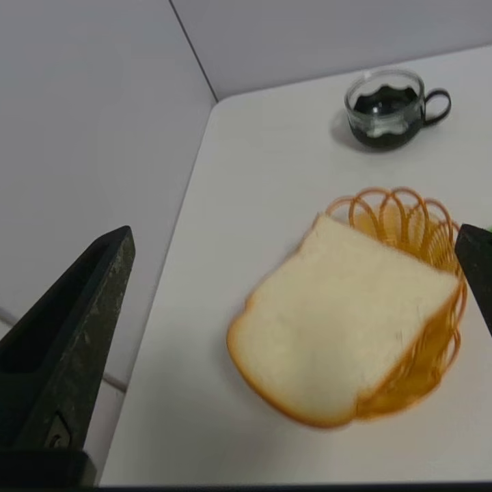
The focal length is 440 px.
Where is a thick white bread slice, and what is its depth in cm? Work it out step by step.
Position in the image: (324, 330)
Edges: (276, 270), (395, 366)
Span in the image = √((395 - 276)² + (366 - 270)²) = 153 px
True span ≈ 10.0 cm
Depth = focal length × true span / span in the image = 440 × 10.0 / 153 = 28.8 cm
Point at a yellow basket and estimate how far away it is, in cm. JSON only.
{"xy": [400, 217], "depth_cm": 35.8}
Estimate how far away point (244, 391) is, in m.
0.347
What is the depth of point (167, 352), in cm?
39.2
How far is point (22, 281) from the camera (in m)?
0.292
